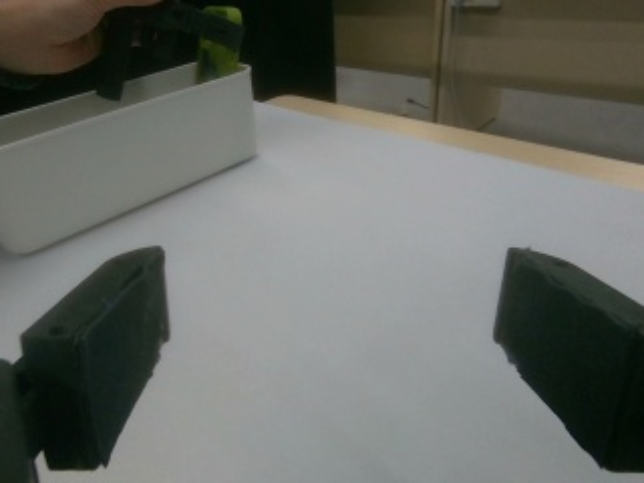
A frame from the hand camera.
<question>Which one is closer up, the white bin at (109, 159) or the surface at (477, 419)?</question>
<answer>Measured from the camera, the closer of the white bin at (109, 159) and the surface at (477, 419) is the surface at (477, 419).</answer>
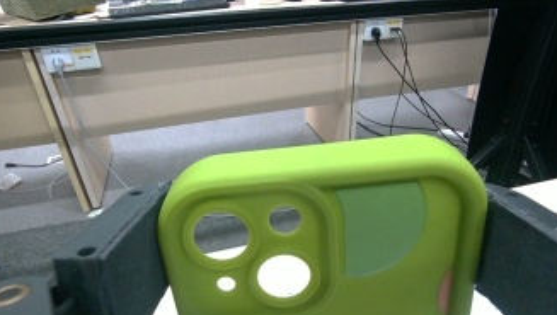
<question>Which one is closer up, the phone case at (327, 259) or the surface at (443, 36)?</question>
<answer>Measured from the camera, the closer of the phone case at (327, 259) and the surface at (443, 36) is the phone case at (327, 259).</answer>
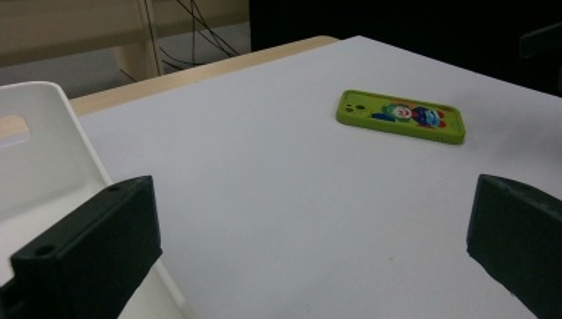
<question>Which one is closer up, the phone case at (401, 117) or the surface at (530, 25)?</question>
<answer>Measured from the camera, the closer of the phone case at (401, 117) and the surface at (530, 25) is the phone case at (401, 117).</answer>
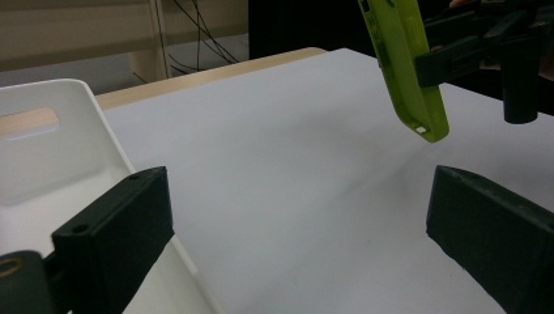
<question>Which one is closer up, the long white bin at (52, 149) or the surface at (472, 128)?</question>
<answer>Measured from the camera, the closer of the long white bin at (52, 149) and the surface at (472, 128) is the long white bin at (52, 149).</answer>
